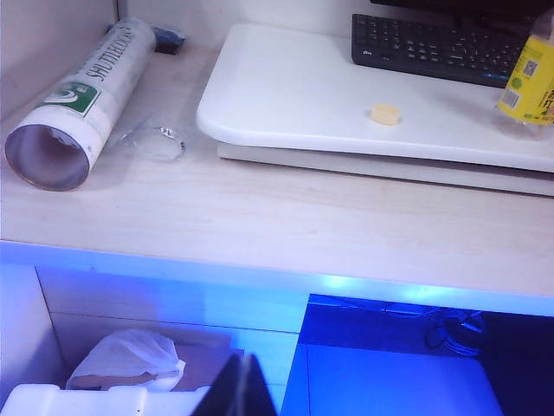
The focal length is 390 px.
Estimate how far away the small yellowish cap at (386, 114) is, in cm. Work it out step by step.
Actual size ~ 3.6 cm
Edges: (369, 112), (400, 116)
Size in the image = sqrt((400 - 369)**2 + (116 - 112)**2) = 31 px
Depth = focal length * actual size / size in the image = 390 * 3.6 / 31 = 45.3 cm
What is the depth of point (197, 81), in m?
0.646
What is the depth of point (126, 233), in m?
0.338
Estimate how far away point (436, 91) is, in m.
0.592
